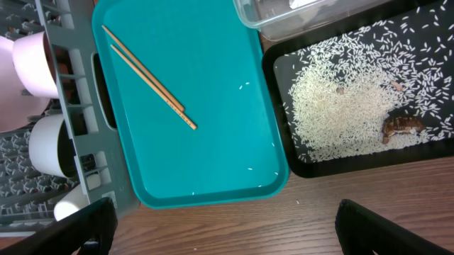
**Question:** The black tray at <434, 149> within 20in of the fingers' ends?
A. Yes
B. No
**Answer:** A. Yes

**Question:** Need to know: does aligning with the small cup at <51, 148> require a leftward move of the jaws?
A. Yes
B. No
**Answer:** A. Yes

**Question:** would 6in of forward travel leave the gripper short of the small cup at <51, 148>
A. No
B. Yes
**Answer:** B. Yes

